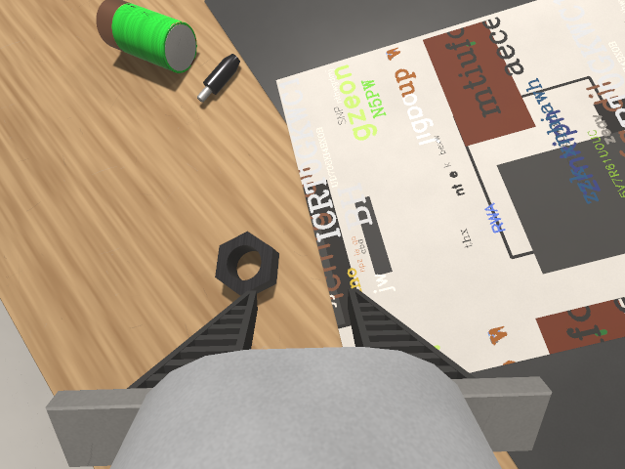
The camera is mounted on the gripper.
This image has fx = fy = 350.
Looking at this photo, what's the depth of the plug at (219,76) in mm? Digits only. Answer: 244
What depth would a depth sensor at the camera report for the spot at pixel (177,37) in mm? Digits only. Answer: 240
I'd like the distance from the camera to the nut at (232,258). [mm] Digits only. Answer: 210
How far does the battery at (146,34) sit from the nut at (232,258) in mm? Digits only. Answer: 161
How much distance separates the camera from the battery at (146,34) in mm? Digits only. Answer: 235
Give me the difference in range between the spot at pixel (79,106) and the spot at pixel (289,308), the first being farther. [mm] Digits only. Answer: 60
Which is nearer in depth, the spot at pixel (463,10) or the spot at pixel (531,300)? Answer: spot at pixel (531,300)
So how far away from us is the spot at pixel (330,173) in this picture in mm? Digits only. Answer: 224
